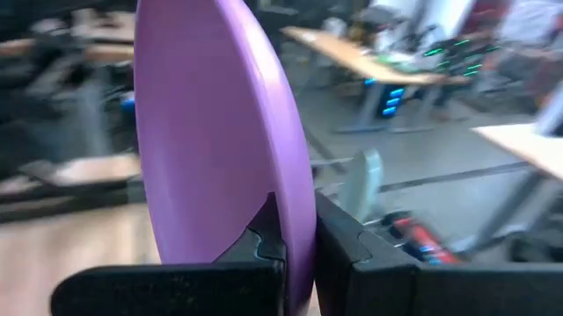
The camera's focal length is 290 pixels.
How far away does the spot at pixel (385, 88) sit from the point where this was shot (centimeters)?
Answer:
320.8
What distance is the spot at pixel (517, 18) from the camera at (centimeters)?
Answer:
413.6
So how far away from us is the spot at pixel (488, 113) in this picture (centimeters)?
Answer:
450.4
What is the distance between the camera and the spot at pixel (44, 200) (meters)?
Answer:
0.582
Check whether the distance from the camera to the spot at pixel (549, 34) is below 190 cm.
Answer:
No.
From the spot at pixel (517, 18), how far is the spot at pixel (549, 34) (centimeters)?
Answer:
48.5
